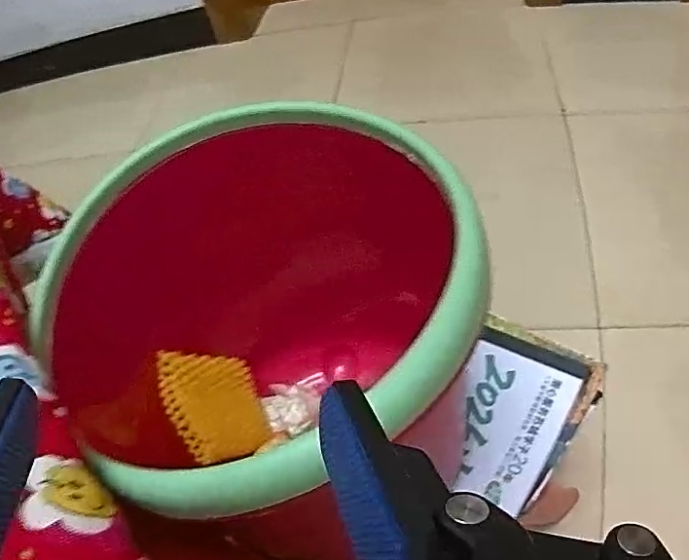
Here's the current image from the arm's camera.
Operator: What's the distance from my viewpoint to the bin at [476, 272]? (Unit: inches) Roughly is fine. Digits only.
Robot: 10
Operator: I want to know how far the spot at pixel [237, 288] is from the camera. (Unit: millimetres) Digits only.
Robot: 434
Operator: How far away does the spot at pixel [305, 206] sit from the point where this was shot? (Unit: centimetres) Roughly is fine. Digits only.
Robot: 39
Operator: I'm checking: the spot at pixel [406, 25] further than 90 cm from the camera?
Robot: yes
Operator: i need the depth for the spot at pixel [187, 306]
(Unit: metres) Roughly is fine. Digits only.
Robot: 0.42
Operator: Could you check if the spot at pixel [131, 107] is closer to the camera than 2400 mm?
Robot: yes
